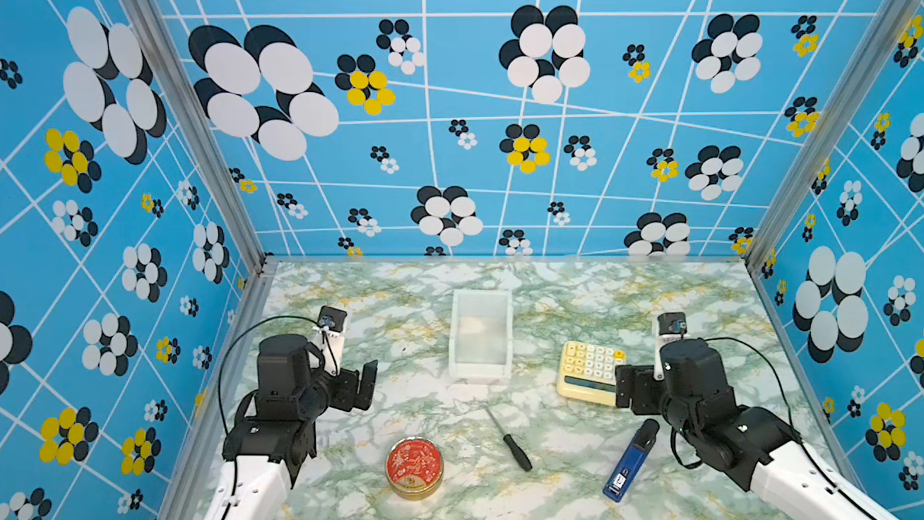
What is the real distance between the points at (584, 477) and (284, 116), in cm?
86.4
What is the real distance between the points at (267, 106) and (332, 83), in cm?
13.6
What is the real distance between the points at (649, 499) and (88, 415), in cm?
87.4
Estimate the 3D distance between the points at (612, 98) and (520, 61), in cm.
18.9
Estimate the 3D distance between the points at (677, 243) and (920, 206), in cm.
48.1
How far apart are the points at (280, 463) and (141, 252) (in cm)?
53.1
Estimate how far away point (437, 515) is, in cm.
86.0
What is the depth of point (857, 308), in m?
0.939
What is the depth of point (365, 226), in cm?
120.1
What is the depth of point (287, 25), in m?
0.867
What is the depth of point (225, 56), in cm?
90.3
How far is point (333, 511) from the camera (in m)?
0.865
